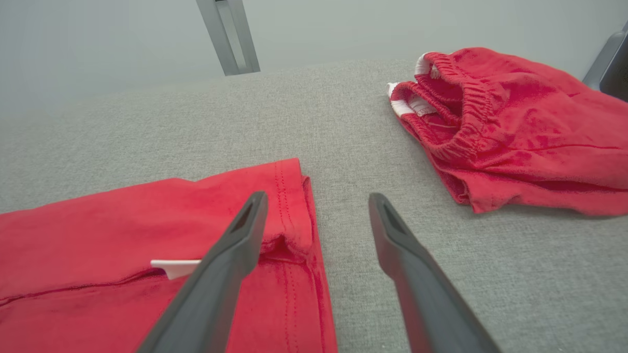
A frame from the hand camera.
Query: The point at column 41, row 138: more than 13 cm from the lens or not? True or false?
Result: True
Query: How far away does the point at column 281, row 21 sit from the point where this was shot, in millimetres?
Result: Maybe 574 mm.
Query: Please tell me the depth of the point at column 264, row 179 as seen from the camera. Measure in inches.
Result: Roughly 7 in from the viewpoint.
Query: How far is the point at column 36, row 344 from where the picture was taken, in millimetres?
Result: Roughly 126 mm from the viewpoint.
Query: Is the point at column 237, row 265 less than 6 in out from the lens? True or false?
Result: True
